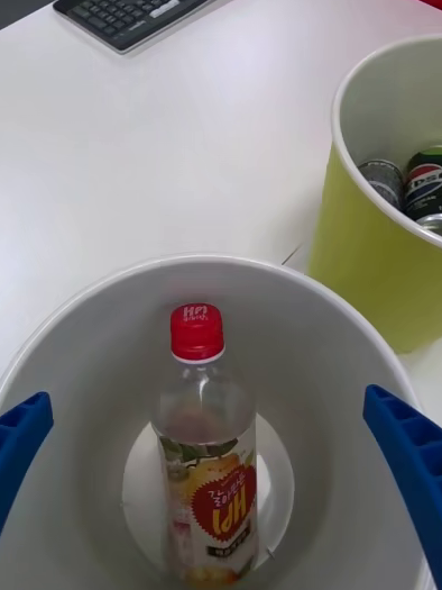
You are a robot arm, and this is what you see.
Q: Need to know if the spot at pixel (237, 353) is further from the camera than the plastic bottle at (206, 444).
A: Yes
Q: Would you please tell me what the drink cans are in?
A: The yellow-green bin
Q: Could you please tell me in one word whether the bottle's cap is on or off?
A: On
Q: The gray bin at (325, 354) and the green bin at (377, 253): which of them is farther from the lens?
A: green bin
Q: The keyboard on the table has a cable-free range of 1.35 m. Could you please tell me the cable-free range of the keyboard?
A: The keyboard's cable-free range is 1.35 m.
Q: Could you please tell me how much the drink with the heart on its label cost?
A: Can't tell from the photo
